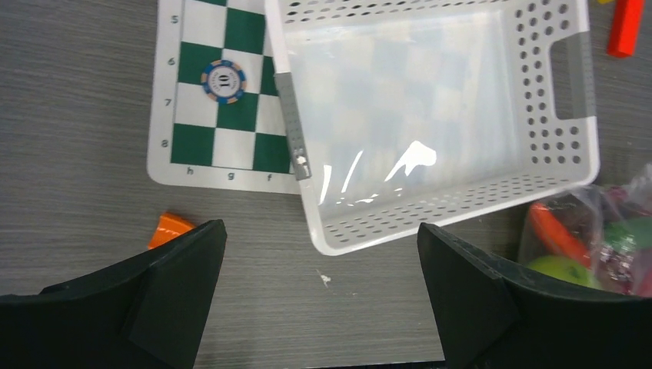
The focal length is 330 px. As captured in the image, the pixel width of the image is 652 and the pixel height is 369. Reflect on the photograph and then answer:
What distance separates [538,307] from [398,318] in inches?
13.45

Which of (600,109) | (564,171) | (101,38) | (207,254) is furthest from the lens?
(600,109)

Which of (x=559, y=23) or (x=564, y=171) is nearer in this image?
(x=559, y=23)

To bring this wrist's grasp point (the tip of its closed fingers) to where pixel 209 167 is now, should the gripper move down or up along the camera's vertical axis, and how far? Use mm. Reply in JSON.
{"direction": "up", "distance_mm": 35}

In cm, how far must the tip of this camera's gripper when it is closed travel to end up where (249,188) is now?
19.0

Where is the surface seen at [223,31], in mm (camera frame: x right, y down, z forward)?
(-95, -143, 306)

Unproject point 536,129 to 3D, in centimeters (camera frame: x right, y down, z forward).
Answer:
(23.5, -6.2, 36.9)

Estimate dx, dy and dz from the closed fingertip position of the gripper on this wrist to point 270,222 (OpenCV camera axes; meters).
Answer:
(-0.053, 0.019, 0.185)

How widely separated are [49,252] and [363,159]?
301mm

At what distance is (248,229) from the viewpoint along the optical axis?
0.33 m

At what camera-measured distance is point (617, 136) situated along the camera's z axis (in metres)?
0.44

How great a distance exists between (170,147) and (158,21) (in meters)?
0.11

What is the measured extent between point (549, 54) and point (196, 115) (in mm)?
386

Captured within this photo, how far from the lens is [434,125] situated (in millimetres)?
368

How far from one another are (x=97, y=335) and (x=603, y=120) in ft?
1.83

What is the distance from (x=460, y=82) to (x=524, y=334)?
0.35 metres

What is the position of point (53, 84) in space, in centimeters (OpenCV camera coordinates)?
(-23.1, -8.6, 27.8)

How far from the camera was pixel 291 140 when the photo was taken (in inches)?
9.68

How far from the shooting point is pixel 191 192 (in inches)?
12.33

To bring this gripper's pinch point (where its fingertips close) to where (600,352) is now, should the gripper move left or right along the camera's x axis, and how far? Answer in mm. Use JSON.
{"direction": "right", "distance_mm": 49}

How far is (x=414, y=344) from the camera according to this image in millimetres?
387

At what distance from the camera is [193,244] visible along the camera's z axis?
0.11 meters

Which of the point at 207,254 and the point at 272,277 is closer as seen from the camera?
the point at 207,254

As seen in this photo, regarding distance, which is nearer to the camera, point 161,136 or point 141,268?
point 141,268

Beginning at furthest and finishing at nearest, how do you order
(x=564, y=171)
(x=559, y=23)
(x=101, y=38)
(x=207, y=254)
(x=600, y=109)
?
(x=600, y=109), (x=564, y=171), (x=559, y=23), (x=101, y=38), (x=207, y=254)

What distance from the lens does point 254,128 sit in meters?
0.32

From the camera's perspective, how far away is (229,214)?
323 millimetres
